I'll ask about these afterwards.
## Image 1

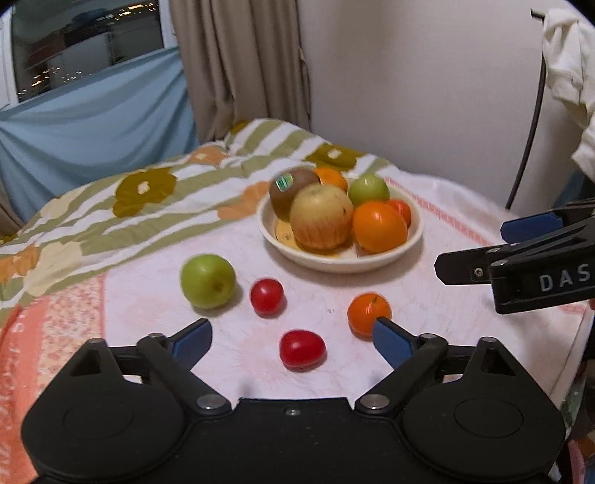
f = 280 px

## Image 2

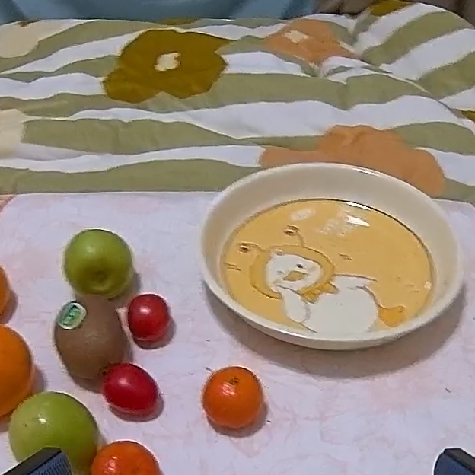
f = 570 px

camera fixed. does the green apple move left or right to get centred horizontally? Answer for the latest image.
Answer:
right
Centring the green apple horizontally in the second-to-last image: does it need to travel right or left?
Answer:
right
